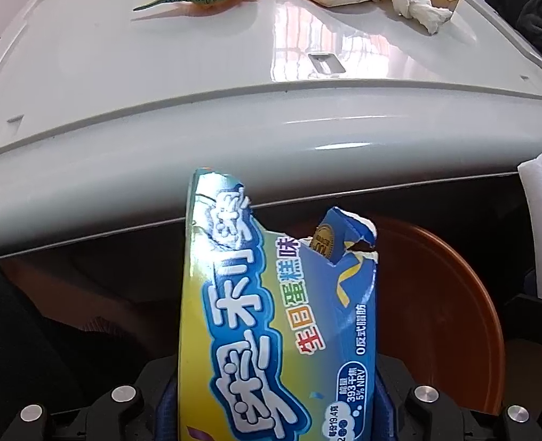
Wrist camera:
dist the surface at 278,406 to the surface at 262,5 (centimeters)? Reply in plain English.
roughly 30.0cm

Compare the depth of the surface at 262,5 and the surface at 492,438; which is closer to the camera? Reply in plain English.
The surface at 492,438 is nearer the lens.

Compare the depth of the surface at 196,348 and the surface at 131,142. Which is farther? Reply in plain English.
The surface at 131,142 lies farther out.

